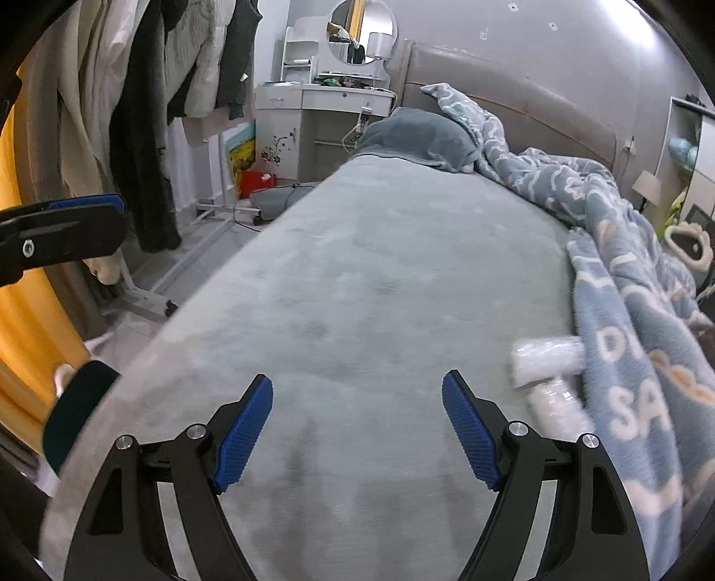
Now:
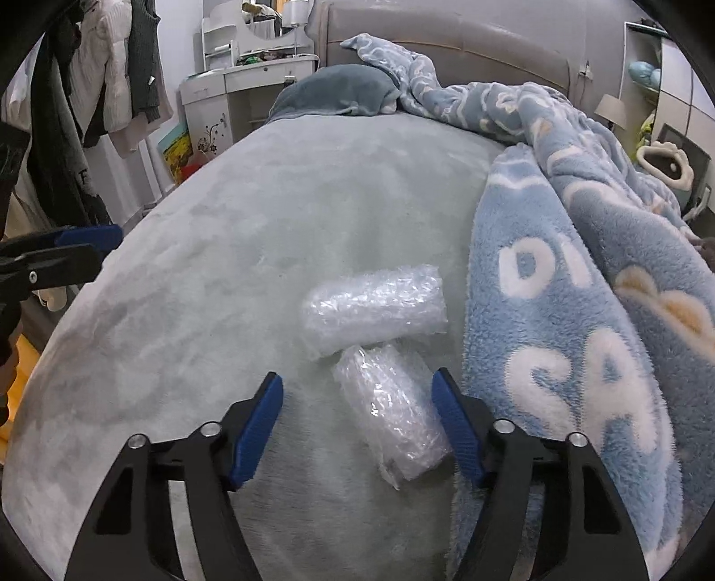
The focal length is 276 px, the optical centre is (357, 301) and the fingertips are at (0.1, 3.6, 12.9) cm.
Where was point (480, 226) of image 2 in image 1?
[582, 313]
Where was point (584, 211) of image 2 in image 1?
[635, 309]
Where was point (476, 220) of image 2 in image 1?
[578, 308]
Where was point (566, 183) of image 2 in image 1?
[624, 284]
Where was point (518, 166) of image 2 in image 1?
[595, 265]
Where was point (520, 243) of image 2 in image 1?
[606, 329]
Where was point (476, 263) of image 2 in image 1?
[585, 338]
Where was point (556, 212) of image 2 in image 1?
[622, 310]
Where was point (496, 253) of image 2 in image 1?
[595, 334]
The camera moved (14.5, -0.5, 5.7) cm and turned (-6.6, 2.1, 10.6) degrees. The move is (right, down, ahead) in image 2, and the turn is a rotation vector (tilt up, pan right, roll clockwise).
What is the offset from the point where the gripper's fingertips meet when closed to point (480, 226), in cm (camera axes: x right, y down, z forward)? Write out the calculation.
In image 1: (582, 313)
Lens distortion: too large to triangulate
Depth ~ 17.1 cm
Right of the camera ~ 8.4 cm
Down from the camera ~ -5.1 cm
From the fingertips = (right, down, depth) - fingertips = (8.4, -5.1, 17.1) - (0.1, 3.6, 12.9) = (8.3, -8.7, 4.2) cm
Would closing now pinch that exact spot? no
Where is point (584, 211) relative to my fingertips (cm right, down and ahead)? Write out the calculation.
In image 1: (635, 309)
Lens distortion: too large to triangulate
Depth ~ 14.9 cm
Right of the camera ~ 17.5 cm
Down from the camera ~ -6.9 cm
From the fingertips = (right, down, depth) - fingertips = (17.5, -6.9, 14.9) - (0.1, 3.6, 12.9) = (17.4, -10.5, 2.0) cm
Would closing now pinch that exact spot? no
